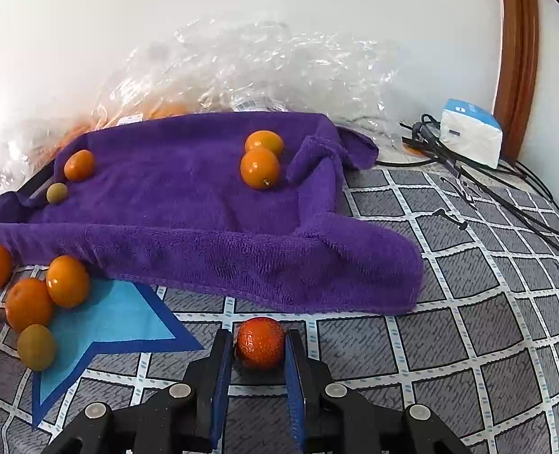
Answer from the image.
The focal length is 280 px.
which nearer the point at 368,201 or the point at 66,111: the point at 368,201
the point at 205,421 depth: 5.7 cm
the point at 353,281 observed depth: 13.2 cm
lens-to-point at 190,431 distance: 5.5 cm
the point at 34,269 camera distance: 16.2 cm
